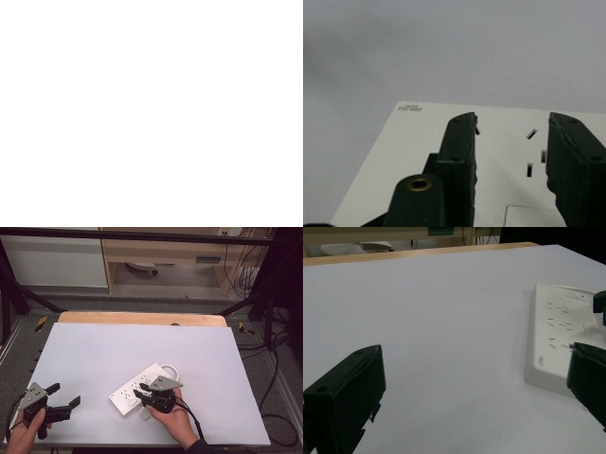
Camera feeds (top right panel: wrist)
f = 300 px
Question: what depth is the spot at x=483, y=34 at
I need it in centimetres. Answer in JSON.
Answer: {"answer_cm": 28.2}

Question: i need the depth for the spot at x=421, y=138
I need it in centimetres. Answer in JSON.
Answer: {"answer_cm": 16.5}

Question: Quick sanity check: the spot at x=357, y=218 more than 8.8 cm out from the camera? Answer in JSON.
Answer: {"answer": true}

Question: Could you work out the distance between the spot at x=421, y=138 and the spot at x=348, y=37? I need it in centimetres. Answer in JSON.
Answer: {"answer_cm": 19.9}

